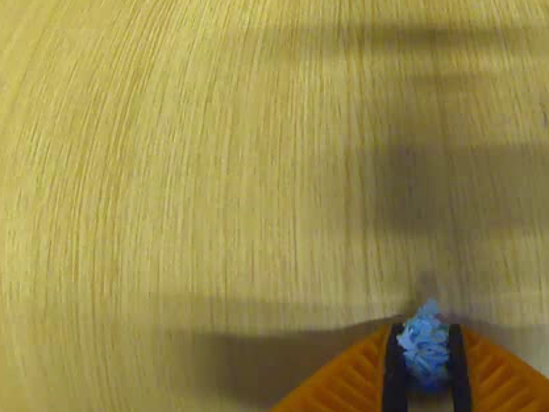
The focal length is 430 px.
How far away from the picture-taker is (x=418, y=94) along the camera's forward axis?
6.85 inches

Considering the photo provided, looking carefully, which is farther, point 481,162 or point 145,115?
point 145,115

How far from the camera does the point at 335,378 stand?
0.395 feet

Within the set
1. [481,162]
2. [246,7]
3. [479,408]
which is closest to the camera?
[479,408]

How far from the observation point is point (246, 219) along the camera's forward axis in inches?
7.31

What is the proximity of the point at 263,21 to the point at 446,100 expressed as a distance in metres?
0.11

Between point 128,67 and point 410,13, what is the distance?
16.4 centimetres

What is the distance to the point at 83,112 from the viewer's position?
0.765 feet

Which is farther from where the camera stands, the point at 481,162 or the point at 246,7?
the point at 246,7

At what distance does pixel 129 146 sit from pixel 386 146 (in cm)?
13.3

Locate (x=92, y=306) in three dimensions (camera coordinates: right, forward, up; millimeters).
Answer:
(-100, 205, -60)

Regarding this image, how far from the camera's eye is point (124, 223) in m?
0.21

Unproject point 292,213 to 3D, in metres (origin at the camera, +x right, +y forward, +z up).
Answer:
(0.008, 0.180, -0.004)

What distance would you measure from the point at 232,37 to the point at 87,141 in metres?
0.11

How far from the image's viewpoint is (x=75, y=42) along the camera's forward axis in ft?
0.84

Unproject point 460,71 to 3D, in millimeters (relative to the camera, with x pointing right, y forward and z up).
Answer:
(83, 170, 70)

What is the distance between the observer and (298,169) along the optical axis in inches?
7.21

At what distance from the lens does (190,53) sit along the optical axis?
8.56 inches

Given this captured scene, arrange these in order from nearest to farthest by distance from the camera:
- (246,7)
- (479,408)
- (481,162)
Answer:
(479,408) → (481,162) → (246,7)

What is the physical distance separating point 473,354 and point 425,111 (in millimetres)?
117

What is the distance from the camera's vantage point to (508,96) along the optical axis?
0.16 meters

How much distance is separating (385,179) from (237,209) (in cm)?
6.6
